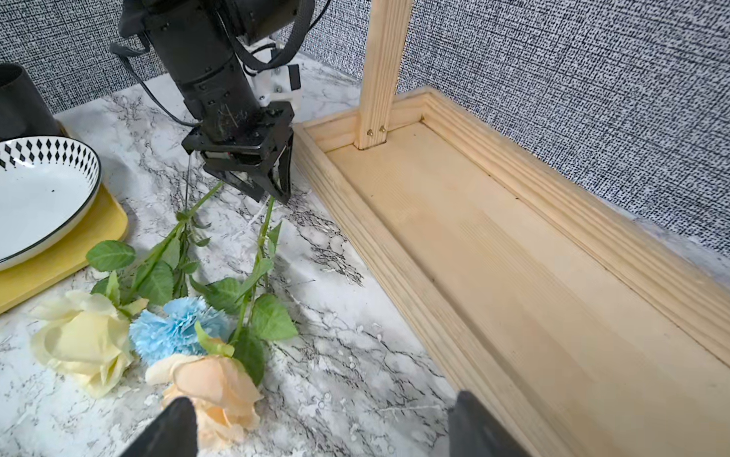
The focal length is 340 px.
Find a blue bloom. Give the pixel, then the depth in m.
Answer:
(176, 324), 0.248 m

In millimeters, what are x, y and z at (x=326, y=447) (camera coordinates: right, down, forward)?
(-31, 158, 258)

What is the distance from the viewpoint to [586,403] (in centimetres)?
30.4

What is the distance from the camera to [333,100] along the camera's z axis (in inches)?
23.93

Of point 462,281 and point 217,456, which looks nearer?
point 217,456

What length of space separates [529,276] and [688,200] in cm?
21.2

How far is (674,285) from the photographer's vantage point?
13.63 inches

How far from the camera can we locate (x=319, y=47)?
70.9cm

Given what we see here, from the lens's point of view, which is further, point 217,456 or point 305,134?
point 305,134

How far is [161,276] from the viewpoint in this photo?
1.034 ft

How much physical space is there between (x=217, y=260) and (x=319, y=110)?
0.33m

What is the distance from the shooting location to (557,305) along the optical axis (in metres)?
0.37

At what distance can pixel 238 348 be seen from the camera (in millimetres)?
282

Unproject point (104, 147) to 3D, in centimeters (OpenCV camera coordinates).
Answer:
(-39.2, -11.3, 45.6)

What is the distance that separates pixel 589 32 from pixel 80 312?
590mm

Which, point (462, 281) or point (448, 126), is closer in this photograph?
point (462, 281)

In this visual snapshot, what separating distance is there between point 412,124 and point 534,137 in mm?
172

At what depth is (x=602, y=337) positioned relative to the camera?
13.67 inches
